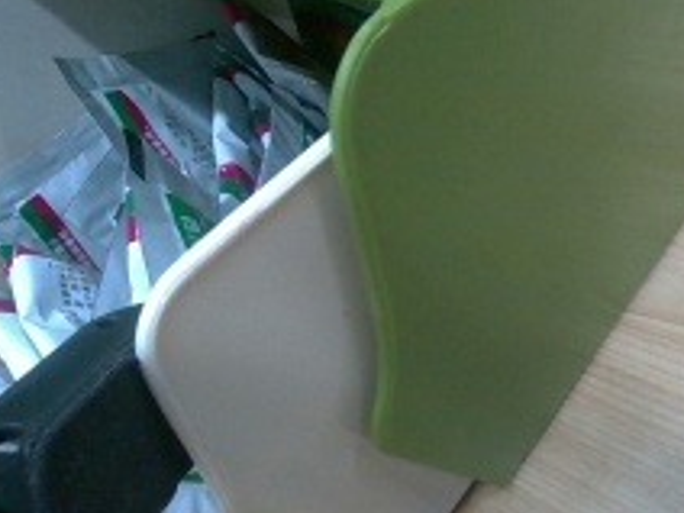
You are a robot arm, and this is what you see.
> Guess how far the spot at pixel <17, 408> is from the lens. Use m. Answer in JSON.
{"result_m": 0.069}
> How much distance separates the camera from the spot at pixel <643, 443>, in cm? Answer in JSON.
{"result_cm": 17.0}
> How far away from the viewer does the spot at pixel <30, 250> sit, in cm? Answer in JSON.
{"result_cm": 18.1}
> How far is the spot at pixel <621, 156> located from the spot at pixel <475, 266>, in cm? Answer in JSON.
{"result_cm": 6.0}
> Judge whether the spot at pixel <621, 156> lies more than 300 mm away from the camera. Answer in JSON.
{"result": false}
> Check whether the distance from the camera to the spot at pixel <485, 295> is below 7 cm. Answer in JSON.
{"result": false}
